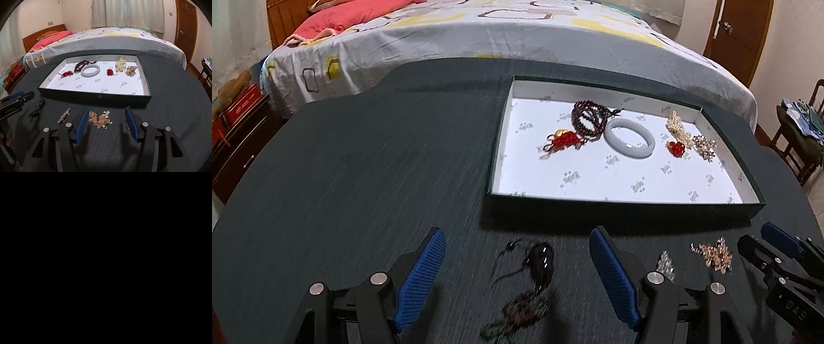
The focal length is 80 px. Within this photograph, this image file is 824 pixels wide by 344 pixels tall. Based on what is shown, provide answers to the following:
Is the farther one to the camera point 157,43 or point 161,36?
point 161,36

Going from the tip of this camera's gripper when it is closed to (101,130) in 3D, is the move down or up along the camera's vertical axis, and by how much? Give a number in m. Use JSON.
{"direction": "down", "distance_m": 0.043}

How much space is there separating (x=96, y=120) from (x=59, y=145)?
0.101 m

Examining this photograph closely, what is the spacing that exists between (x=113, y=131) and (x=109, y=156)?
0.051m

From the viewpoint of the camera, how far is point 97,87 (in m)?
0.220

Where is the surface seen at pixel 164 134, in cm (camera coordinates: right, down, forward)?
(5.7, 4.5, 5.6)

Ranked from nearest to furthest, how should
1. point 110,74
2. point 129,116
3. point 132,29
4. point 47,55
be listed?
point 129,116
point 110,74
point 47,55
point 132,29

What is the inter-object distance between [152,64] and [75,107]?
1.140 ft

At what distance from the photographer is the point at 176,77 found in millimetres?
238

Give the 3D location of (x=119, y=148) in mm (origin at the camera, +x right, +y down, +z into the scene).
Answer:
(21, 103, 113)

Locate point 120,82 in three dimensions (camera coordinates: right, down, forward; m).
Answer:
(0.036, -0.016, 0.226)

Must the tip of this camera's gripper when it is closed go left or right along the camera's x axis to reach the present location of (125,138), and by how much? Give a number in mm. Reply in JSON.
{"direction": "right", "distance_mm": 33}

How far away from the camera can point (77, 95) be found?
0.565 feet

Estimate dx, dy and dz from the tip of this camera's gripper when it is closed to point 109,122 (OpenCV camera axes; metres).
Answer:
(0.003, 0.029, 0.021)

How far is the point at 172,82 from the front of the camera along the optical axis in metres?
0.217

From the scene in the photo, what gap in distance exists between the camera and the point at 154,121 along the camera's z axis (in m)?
0.139

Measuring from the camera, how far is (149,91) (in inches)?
6.29

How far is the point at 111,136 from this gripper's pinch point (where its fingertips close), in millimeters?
50

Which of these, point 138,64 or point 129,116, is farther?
point 138,64

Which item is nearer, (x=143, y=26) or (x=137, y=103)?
(x=137, y=103)

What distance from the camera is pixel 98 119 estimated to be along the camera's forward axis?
0.504ft

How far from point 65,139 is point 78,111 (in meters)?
0.123

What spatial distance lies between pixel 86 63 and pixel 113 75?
0.405 feet

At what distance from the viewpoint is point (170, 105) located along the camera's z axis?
0.517ft

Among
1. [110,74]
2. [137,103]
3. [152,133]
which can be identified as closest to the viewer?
[152,133]

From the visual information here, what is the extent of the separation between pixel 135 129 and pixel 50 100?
23.6 cm

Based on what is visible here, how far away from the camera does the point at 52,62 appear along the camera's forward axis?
438mm
